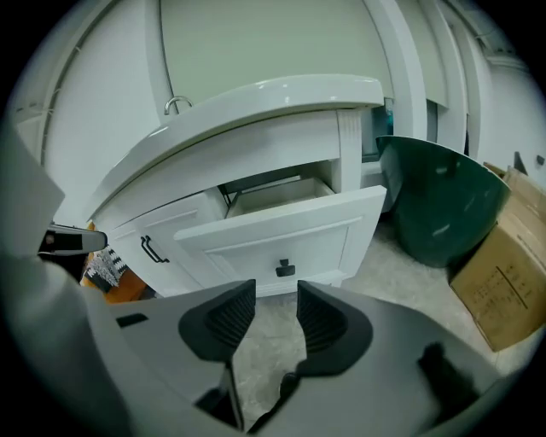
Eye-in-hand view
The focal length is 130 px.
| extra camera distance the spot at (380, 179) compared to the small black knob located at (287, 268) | 511 mm |
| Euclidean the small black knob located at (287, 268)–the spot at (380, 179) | 925 mm |
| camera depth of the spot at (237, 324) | 72 mm |
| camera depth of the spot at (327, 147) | 216 mm |
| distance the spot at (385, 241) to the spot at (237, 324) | 1058 mm |
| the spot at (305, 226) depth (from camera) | 153 mm |
